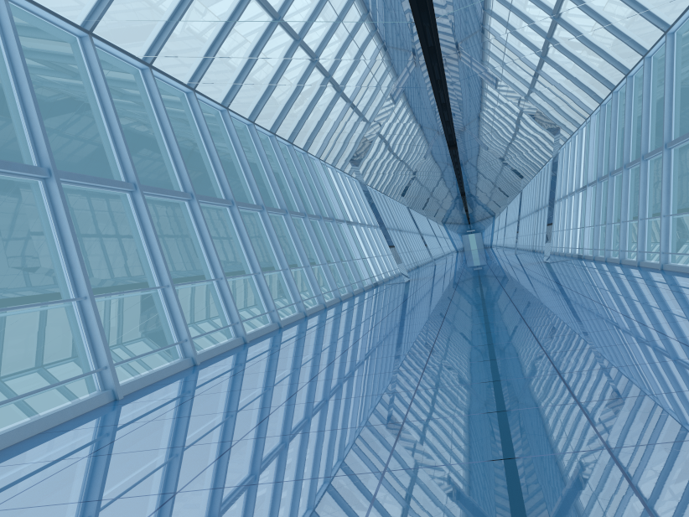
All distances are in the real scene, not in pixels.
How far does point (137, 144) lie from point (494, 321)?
28620 millimetres

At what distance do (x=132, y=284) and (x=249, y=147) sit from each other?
25.3 ft

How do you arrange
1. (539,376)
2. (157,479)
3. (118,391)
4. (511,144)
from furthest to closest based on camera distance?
1. (511,144)
2. (118,391)
3. (539,376)
4. (157,479)

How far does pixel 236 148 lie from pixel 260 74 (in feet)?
12.9

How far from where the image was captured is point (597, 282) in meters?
13.2

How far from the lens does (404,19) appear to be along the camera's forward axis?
8.11 meters

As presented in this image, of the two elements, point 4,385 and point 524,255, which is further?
point 4,385

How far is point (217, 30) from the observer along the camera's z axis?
9.08 m

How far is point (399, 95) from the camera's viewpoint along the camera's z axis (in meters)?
13.0

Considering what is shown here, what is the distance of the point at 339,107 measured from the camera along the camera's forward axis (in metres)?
14.6

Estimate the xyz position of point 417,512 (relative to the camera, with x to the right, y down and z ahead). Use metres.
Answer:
(0.28, 0.91, 3.17)

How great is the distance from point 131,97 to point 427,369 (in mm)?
33298

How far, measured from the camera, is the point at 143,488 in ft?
13.5

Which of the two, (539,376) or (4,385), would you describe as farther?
(4,385)

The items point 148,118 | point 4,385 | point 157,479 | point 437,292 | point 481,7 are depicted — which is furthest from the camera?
point 4,385

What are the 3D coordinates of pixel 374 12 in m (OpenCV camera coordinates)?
(0.35, -2.76, 7.91)

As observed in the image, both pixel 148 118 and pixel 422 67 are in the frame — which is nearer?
pixel 422 67

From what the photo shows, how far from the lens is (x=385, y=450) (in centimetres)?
414

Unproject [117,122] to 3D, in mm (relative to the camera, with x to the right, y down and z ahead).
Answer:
(-3065, -1757, 9513)

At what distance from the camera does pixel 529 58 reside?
1206 cm

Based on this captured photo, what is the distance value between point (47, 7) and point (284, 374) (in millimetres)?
5248

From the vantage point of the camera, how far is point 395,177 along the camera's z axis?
31441 mm

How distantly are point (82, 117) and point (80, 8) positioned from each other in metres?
31.7
